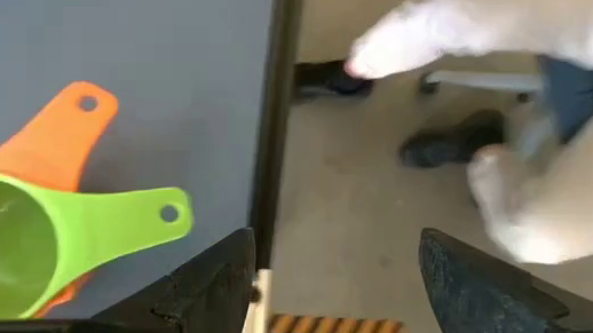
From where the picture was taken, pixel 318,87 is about ninety-four centimetres away.
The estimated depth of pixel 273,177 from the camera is twenty-five centimetres.
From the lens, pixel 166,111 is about twenty-four centimetres away.
